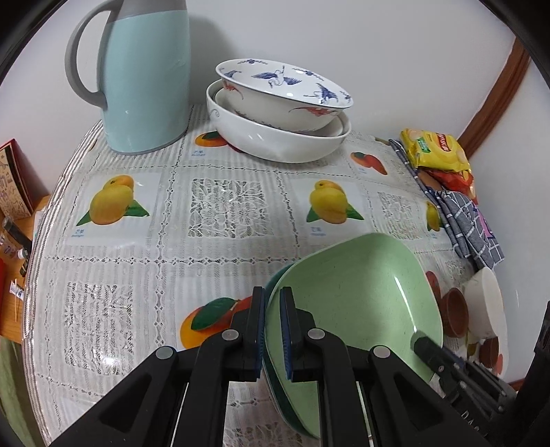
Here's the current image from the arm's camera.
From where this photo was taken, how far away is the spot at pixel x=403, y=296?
About 16.2 centimetres.
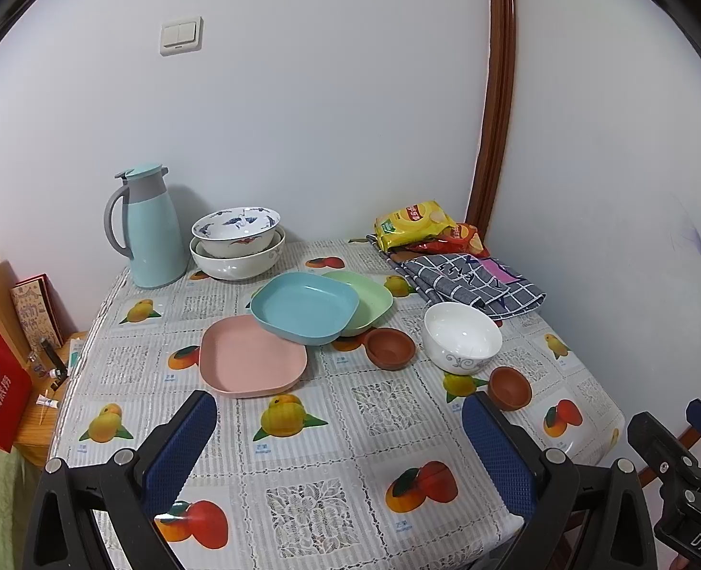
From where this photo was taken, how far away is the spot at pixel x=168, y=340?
About 38.7 centimetres.
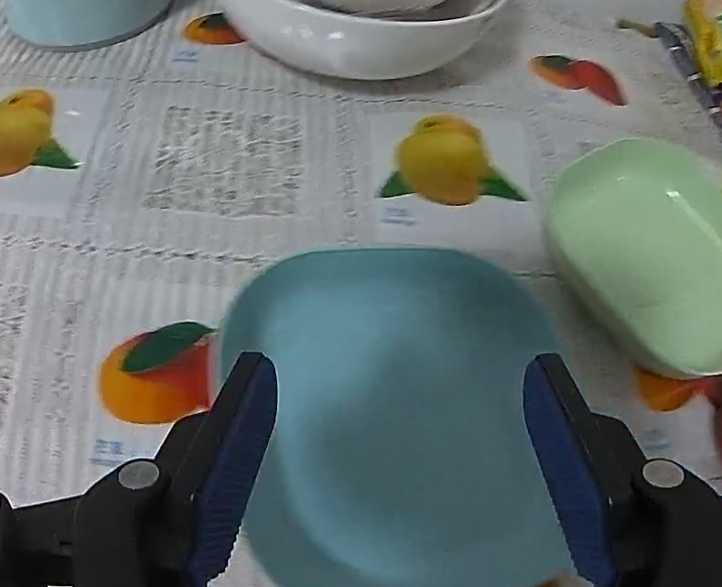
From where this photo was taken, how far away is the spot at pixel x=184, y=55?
About 31.3 centimetres.
